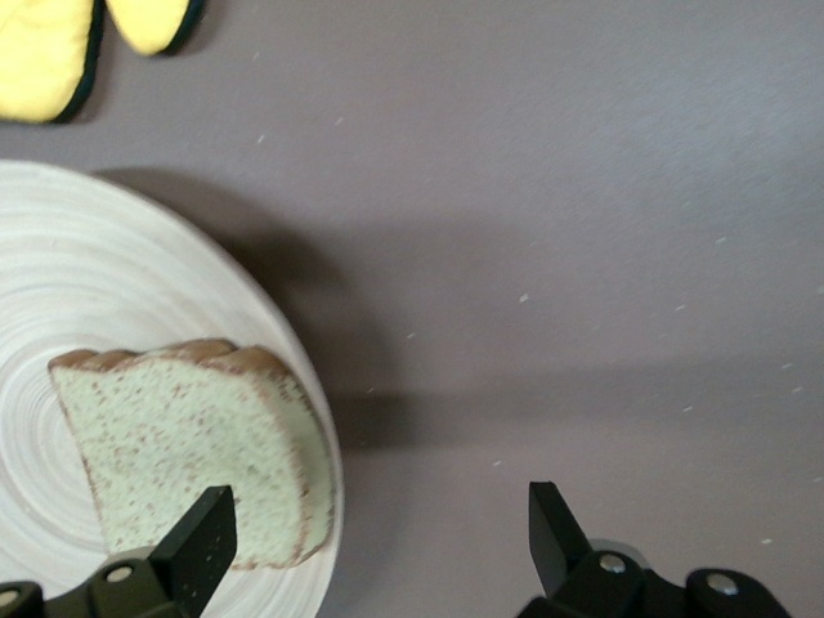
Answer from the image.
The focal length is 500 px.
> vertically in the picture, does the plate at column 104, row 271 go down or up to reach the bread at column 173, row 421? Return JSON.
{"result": "down"}
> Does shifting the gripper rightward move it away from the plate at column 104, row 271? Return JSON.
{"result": true}
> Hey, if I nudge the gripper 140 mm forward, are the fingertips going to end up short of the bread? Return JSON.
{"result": false}
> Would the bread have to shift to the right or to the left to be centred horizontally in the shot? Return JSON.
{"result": "right"}
